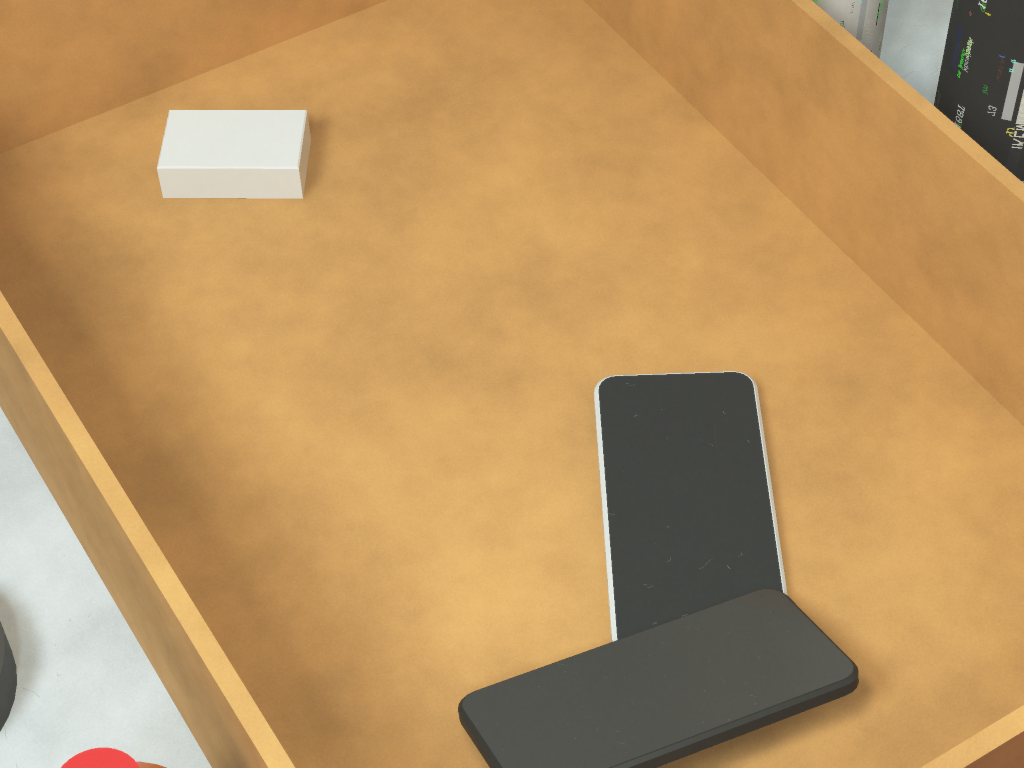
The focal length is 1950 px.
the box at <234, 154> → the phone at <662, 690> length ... 38 cm
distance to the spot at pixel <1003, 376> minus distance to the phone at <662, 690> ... 12 cm
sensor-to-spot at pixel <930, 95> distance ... 105 cm
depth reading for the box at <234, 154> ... 99 cm
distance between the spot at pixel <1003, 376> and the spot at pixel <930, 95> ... 22 cm
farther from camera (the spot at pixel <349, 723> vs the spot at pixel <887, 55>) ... The spot at pixel <887, 55>
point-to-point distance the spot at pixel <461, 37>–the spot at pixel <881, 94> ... 29 cm
